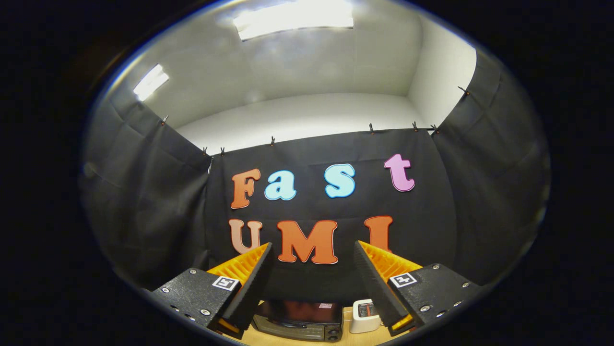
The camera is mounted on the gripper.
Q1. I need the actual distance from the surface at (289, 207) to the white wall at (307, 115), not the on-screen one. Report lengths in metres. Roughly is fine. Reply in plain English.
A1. The segment joining the surface at (289, 207) and the white wall at (307, 115) has a length of 1.8 meters.

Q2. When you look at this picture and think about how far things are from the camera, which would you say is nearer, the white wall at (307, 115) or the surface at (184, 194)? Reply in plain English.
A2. Of the white wall at (307, 115) and the surface at (184, 194), nearest the camera position is the surface at (184, 194).

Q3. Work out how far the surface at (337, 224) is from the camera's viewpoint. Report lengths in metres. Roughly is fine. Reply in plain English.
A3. The depth of the surface at (337, 224) is 0.8 meters.

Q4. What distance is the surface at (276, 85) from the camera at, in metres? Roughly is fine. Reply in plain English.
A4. The surface at (276, 85) lies at roughly 2.1 meters from the camera.

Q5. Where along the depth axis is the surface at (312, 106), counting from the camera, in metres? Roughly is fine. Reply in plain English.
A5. Judging by eye, the surface at (312, 106) is 2.2 meters from the camera.

